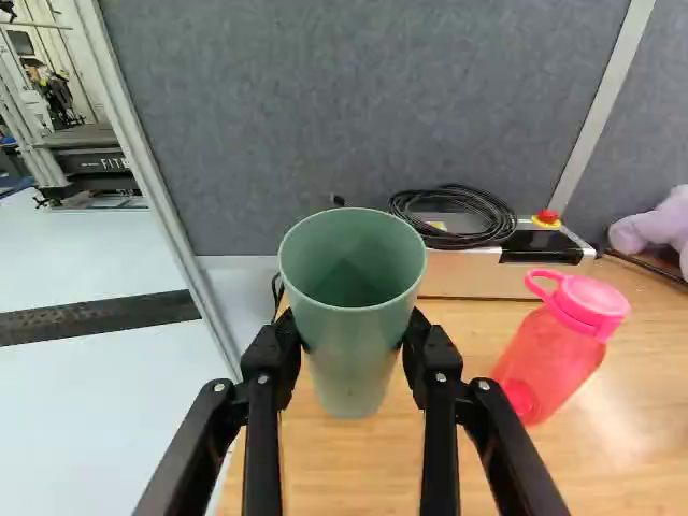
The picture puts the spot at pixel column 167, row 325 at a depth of 1272 millimeters.
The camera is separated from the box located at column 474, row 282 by 408 millimeters.
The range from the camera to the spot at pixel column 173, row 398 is 986 millimeters.
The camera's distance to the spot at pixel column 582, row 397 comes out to 304 millimeters.
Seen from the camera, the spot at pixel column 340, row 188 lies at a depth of 530 millimeters.
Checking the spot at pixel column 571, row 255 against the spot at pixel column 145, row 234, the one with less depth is the spot at pixel column 571, row 255.
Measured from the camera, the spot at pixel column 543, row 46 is 394 millimeters away.
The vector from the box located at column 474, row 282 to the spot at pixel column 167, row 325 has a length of 1440 millimeters.
